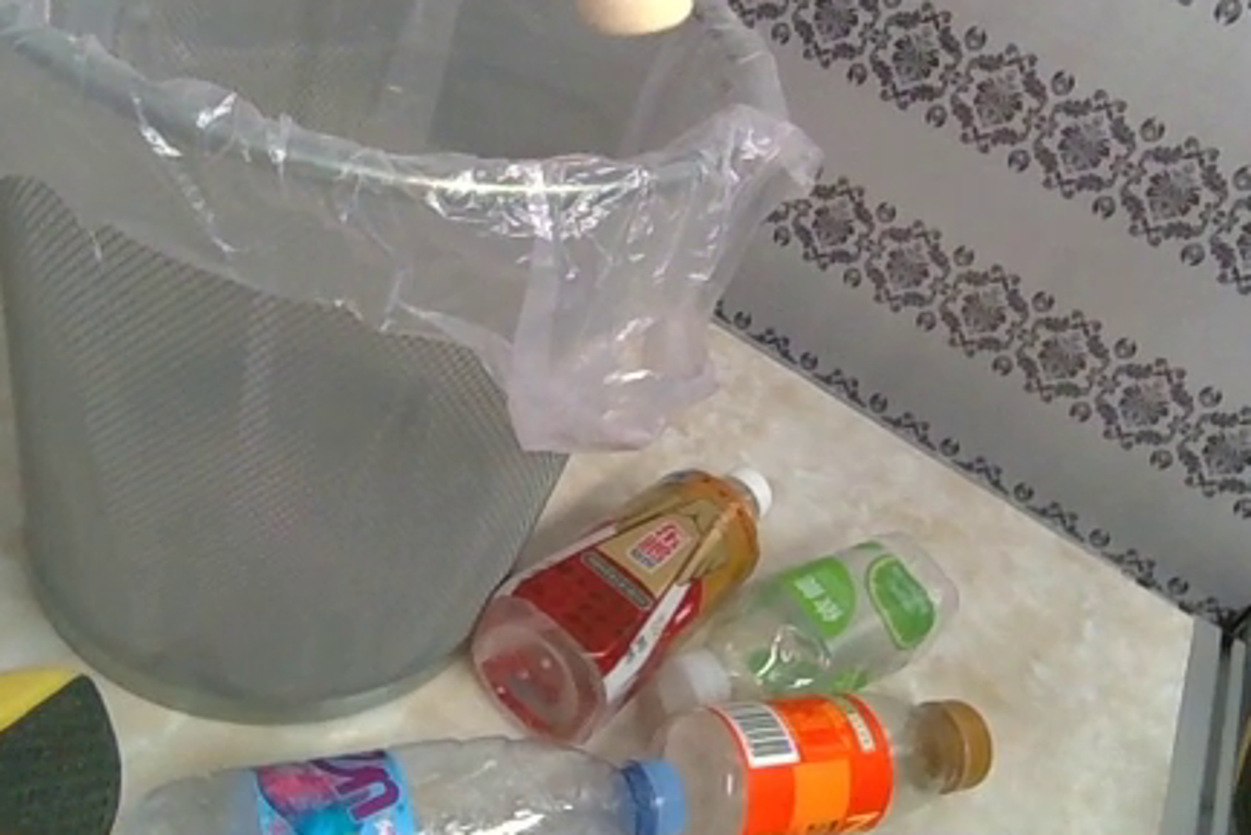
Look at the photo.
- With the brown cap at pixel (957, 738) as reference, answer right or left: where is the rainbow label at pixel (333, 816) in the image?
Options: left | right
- left
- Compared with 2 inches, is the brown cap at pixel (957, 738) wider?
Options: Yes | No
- No
